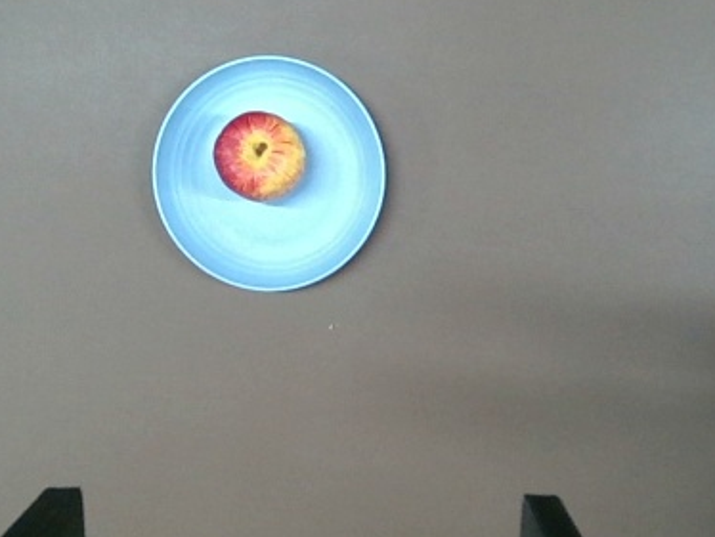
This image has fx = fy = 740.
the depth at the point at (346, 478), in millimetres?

Estimated at 682 mm.

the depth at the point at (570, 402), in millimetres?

Estimated at 665 mm.

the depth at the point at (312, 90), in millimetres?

Estimated at 627 mm.

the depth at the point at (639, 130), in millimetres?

Estimated at 636 mm.

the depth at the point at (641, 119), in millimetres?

Estimated at 635 mm.

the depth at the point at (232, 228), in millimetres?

Estimated at 648 mm.

